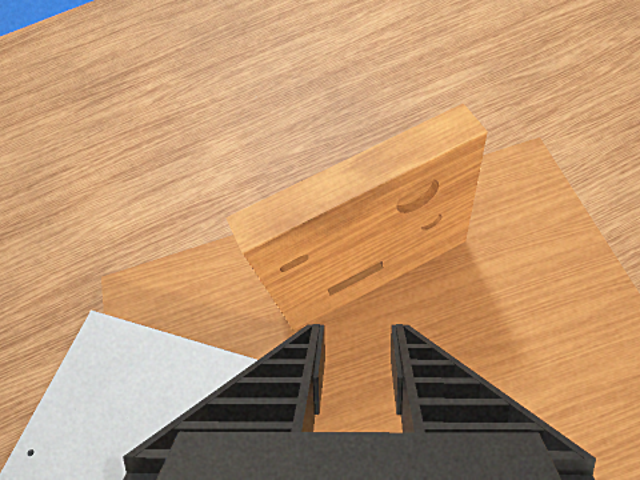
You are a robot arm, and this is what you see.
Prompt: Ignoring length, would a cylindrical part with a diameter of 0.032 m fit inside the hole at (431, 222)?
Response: No

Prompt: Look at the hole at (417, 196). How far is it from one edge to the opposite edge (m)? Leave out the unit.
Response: 0.028

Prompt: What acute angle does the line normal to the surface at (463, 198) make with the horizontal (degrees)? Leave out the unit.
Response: 0

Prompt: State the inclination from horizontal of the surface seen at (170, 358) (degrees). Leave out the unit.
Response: 0

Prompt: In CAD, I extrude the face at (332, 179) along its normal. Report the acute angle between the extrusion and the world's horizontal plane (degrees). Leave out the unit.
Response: 90

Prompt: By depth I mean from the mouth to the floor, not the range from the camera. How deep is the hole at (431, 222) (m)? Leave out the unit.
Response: 0.003

